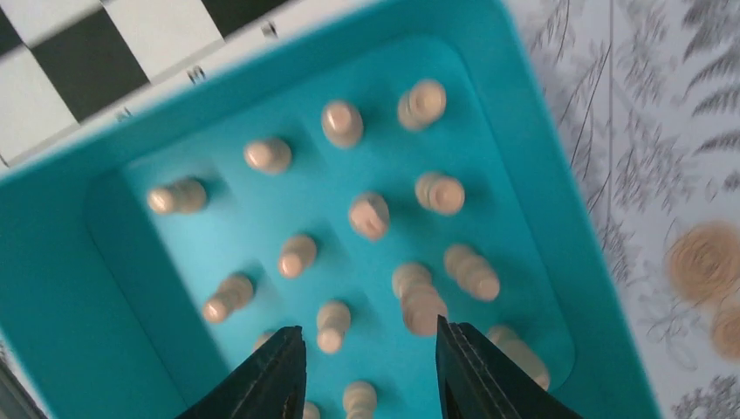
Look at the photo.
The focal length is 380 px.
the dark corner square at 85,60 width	36 mm
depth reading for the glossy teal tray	170 mm
